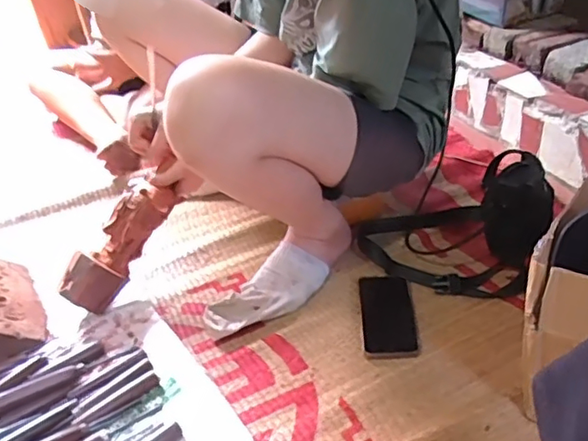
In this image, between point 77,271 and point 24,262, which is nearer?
point 77,271

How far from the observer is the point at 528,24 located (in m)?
1.234

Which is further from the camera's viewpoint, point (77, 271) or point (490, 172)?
point (490, 172)

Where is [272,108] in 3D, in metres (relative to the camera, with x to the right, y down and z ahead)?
(-0.023, -0.119, 0.608)

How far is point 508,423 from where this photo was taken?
0.655 meters

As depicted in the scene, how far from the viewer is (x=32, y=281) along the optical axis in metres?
0.935

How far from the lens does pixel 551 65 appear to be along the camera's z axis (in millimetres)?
1140

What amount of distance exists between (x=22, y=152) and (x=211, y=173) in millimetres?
868

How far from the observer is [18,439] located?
0.687 m

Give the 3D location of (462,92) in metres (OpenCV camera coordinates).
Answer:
(0.386, -0.294, 1.280)

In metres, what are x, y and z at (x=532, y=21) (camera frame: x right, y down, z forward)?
(0.537, -0.448, 1.249)

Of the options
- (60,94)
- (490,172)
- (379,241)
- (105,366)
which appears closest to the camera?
(105,366)

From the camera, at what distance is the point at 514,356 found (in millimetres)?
721

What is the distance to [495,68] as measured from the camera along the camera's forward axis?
117.2 cm

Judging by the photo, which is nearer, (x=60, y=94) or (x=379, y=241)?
(x=379, y=241)

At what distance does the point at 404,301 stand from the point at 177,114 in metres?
0.433

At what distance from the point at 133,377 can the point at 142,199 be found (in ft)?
0.822

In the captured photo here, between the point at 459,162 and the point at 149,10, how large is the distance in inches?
24.56

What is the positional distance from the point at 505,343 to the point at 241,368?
351 millimetres

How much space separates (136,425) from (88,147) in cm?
77.1

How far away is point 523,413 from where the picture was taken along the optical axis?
0.657 meters

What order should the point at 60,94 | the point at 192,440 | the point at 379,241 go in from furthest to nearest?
1. the point at 60,94
2. the point at 379,241
3. the point at 192,440

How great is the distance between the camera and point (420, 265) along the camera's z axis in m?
0.894
